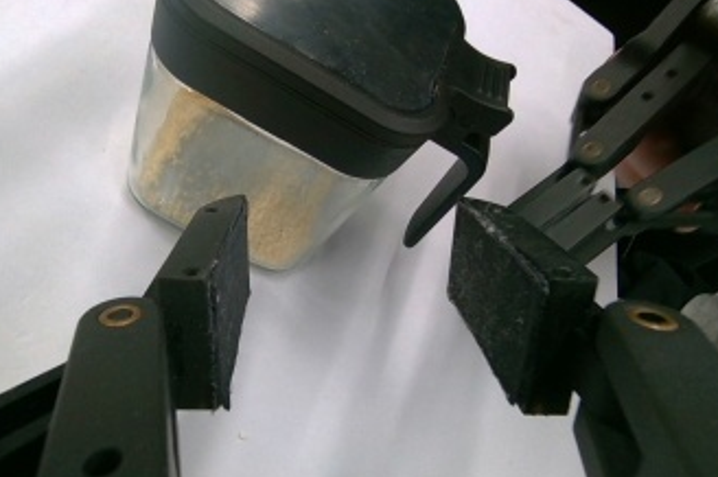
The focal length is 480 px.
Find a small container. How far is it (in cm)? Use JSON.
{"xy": [303, 82], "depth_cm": 10.7}
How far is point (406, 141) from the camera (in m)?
0.11
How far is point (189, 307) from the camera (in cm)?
7.4
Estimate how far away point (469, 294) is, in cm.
9.8
